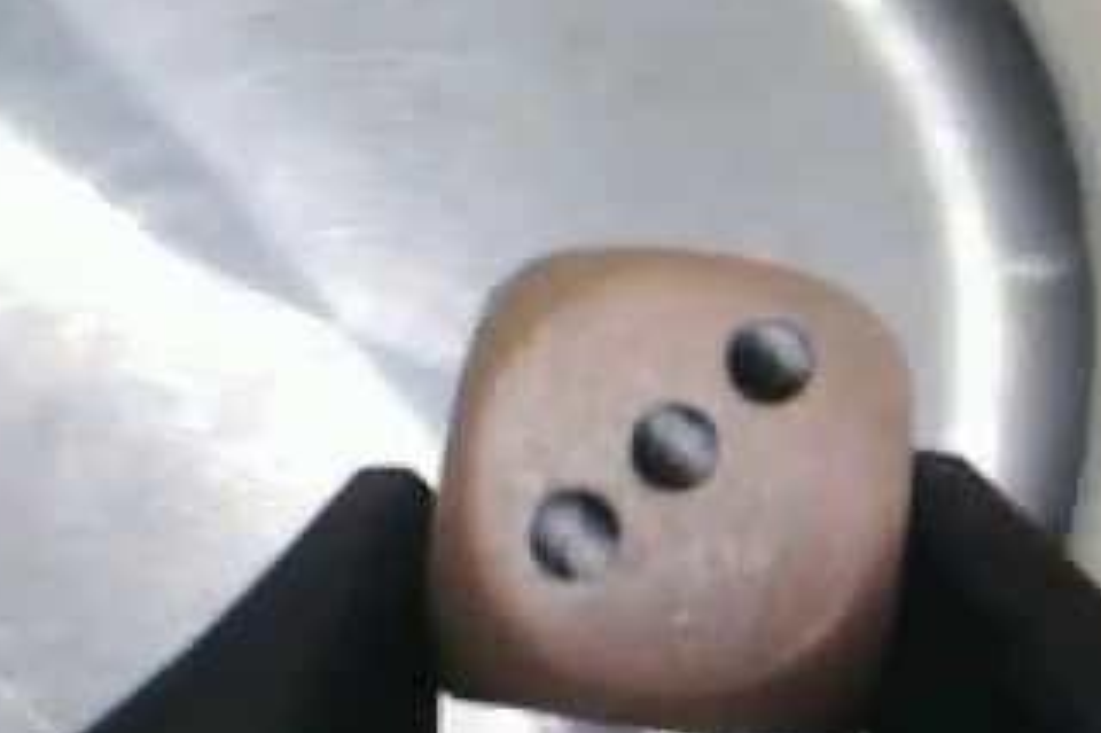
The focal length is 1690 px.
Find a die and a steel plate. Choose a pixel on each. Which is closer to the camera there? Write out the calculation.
Die: at (676, 504), depth ≈ 10.4 cm
Steel plate: at (25, 297), depth ≈ 28.7 cm
Comparison: 10.4 < 28.7
Answer: die
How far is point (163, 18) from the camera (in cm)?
30.2
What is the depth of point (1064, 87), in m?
0.294
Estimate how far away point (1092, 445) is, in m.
0.290
